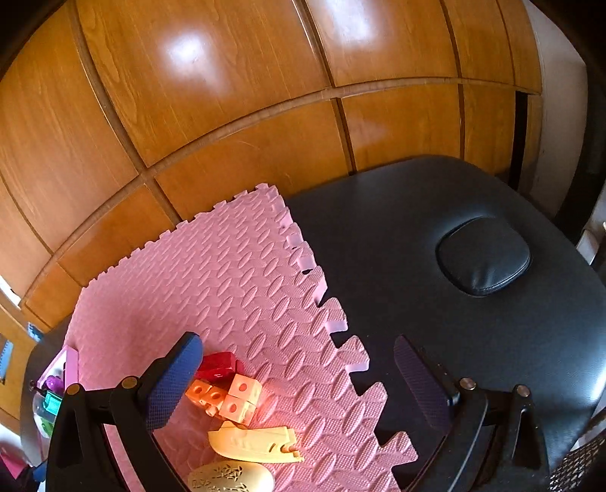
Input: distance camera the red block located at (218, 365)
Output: 17.2 cm
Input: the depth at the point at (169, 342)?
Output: 24.2 cm
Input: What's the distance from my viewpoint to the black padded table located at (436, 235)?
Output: 27.6 cm
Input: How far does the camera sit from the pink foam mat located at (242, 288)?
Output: 26.9 cm
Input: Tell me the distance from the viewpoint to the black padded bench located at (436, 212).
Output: 30.1 cm
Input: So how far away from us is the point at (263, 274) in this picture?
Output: 27.5 cm
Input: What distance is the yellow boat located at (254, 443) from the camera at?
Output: 12.6 cm
